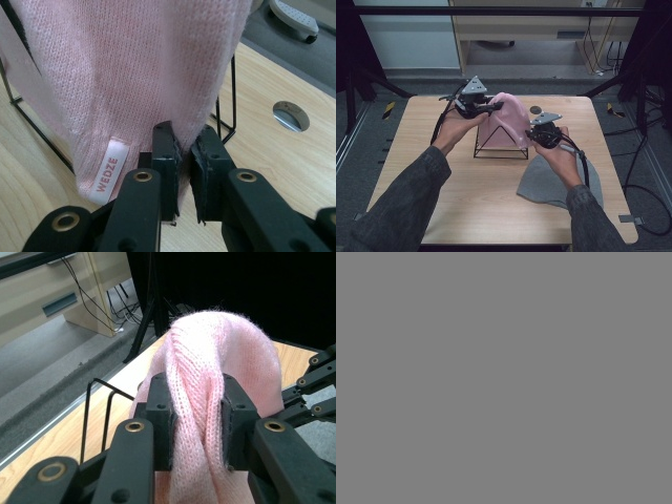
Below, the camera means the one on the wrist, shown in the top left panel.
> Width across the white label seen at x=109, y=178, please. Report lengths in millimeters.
Approx. 13 millimeters.
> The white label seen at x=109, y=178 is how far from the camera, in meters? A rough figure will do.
Approx. 0.15 meters.
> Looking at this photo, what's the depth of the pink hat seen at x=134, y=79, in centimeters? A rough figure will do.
Approx. 11 centimeters.
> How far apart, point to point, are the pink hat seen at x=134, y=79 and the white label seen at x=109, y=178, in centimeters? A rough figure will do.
Approx. 7 centimeters.
